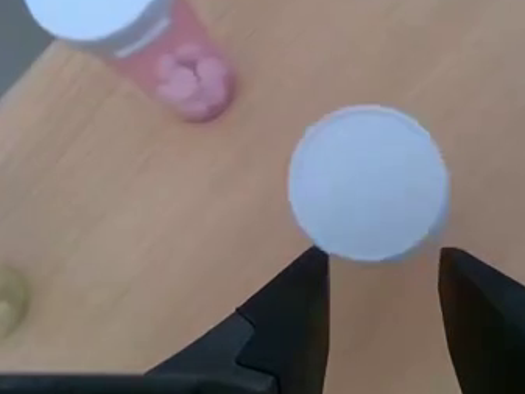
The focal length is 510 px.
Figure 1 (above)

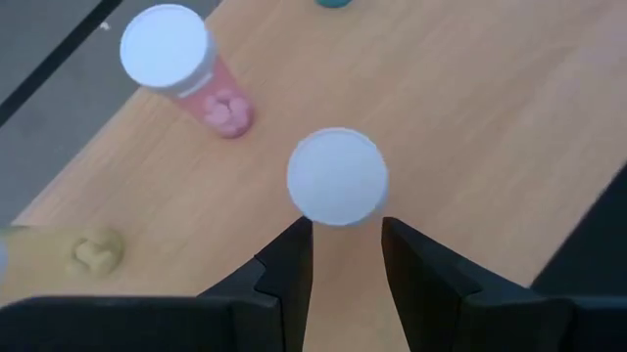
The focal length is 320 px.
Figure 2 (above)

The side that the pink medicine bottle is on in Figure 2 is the left.
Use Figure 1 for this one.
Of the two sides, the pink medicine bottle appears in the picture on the left.
